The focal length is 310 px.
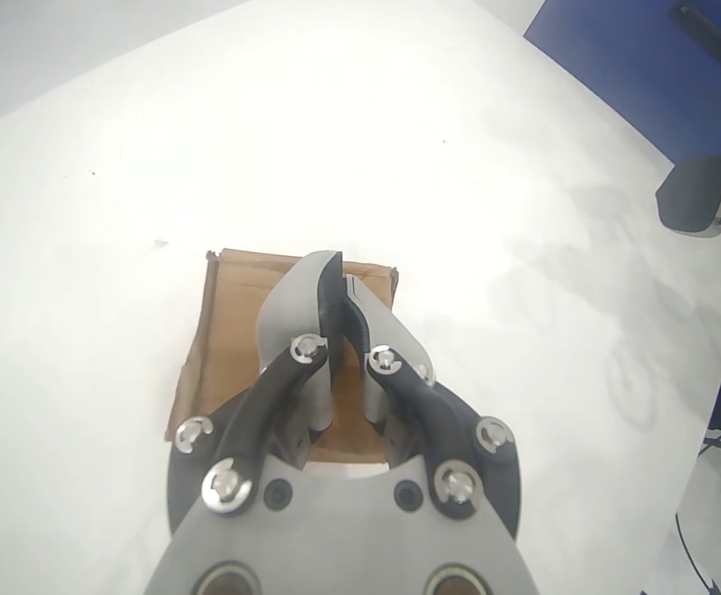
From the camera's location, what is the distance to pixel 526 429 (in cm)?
21.9

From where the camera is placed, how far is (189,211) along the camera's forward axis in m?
0.22

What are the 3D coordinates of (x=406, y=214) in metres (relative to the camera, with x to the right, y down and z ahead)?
(0.038, -0.068, 0.251)

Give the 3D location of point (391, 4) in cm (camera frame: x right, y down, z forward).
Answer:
(3.8, -34.2, 32.9)

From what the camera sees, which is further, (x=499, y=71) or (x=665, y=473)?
(x=499, y=71)

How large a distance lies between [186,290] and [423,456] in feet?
0.62

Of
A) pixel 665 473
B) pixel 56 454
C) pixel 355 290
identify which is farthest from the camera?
pixel 665 473

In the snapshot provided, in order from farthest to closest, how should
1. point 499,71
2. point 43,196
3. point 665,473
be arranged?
1. point 499,71
2. point 665,473
3. point 43,196

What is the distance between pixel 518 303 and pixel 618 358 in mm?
96

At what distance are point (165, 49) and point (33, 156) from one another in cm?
14.9

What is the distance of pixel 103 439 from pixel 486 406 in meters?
0.24

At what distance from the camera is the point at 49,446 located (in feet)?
0.53

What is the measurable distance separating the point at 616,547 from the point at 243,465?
0.29 meters

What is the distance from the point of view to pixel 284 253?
0.22m

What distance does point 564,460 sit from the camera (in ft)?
0.72

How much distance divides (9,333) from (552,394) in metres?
0.37

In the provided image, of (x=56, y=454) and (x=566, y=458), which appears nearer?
(x=56, y=454)

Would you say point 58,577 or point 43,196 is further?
point 43,196

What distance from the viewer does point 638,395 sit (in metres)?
0.24

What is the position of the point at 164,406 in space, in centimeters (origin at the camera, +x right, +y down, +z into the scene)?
(-11.9, 6.6, 18.0)

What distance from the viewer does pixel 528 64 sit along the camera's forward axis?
1.127ft

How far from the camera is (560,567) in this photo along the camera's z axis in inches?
7.77

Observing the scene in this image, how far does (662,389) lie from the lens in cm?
25.1
